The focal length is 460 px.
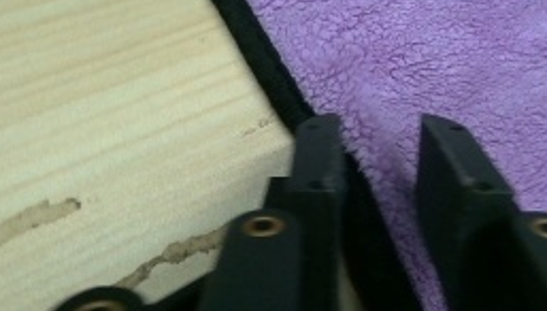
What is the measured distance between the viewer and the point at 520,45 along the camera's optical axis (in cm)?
13.1

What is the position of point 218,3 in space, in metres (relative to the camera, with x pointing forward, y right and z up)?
(0.142, -0.017, 0.047)

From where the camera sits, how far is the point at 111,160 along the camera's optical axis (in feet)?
0.397

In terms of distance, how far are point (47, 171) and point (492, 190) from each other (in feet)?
0.336

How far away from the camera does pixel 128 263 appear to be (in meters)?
0.109

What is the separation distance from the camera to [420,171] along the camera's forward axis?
91 mm

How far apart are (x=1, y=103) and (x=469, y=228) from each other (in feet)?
0.397

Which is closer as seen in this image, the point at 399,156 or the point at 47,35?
the point at 399,156

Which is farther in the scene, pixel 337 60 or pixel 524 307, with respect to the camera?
pixel 337 60

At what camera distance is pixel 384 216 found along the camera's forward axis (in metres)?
0.092

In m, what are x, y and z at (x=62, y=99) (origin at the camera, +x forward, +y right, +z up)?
(0.130, -0.055, 0.015)

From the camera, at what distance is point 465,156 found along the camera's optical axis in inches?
3.03

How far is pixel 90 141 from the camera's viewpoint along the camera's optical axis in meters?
0.124

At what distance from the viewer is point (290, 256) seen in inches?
2.56

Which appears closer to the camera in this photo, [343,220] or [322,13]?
[343,220]

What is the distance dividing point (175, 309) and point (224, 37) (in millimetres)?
89

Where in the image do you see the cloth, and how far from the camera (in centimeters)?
[526, 5], 13.8 centimeters
